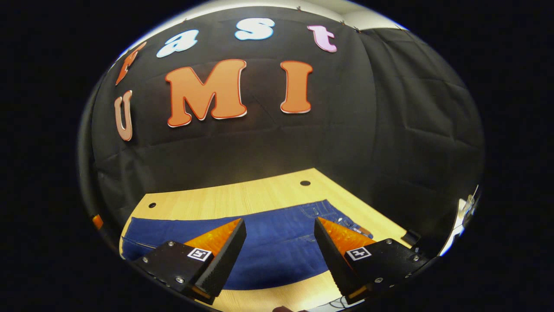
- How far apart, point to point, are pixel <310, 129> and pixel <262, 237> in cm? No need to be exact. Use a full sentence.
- The vector from pixel <310, 129> to pixel <262, 237> has a length of 54 cm.
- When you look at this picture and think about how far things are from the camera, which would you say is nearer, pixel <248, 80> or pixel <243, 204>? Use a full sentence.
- Of pixel <248, 80> and pixel <243, 204>, the lower depth value goes to pixel <248, 80>.
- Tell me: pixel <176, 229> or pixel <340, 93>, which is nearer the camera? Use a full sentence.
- Comparing pixel <176, 229> and pixel <340, 93>, the smaller distance from the camera belongs to pixel <176, 229>.
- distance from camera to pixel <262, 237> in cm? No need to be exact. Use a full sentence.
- From the viewpoint of this photo, pixel <262, 237> is 34 cm away.
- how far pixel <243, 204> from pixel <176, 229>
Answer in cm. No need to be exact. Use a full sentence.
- The straight-line distance between pixel <243, 204> and pixel <176, 229> is 30 cm.
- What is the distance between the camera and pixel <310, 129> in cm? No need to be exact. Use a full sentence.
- From the lens, pixel <310, 129> is about 62 cm away.
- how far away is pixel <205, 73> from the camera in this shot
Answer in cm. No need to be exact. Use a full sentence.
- The distance from the camera to pixel <205, 73> is 36 cm.
